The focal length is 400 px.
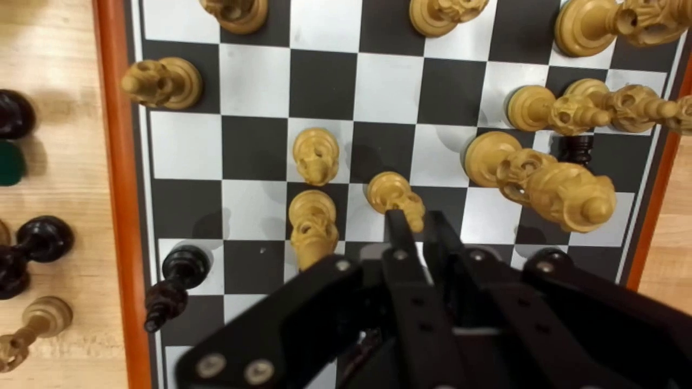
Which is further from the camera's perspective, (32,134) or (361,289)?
(32,134)

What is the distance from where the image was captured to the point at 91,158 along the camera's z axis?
253 millimetres

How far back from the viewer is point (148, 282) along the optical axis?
25.9 centimetres

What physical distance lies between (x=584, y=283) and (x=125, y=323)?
279 millimetres

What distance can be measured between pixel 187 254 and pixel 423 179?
15.7cm

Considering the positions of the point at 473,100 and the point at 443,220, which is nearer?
the point at 443,220

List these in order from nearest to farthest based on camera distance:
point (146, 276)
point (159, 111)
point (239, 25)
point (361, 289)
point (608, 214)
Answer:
1. point (361, 289)
2. point (608, 214)
3. point (239, 25)
4. point (159, 111)
5. point (146, 276)

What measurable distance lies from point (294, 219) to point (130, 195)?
106 millimetres

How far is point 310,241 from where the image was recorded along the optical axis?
0.19 m

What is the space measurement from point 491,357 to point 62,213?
28.1 cm

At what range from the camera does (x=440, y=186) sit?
25.9 cm

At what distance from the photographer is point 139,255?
0.26m

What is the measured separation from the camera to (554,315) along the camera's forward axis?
9.2cm

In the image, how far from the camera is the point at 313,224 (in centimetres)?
20.4

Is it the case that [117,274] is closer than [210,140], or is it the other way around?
[210,140]

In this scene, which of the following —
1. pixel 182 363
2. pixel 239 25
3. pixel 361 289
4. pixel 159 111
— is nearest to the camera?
pixel 182 363

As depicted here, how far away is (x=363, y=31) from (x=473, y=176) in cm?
11.1

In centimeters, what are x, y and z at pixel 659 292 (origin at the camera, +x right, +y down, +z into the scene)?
(25.4, 7.9, 32.2)

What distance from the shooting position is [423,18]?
216 millimetres

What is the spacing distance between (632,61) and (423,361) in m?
0.26

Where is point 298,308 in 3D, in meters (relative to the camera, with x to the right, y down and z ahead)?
(-0.012, 0.028, 0.099)

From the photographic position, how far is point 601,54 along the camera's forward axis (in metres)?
0.24

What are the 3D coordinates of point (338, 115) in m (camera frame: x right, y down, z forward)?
(-0.005, -0.048, 0.241)
